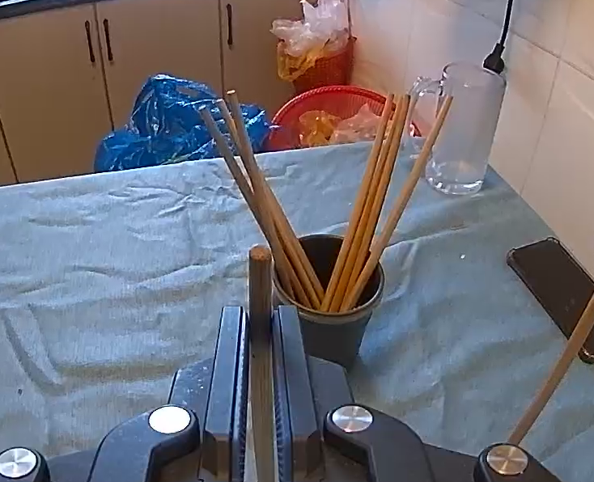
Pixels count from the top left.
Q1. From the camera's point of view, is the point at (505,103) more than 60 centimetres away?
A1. Yes

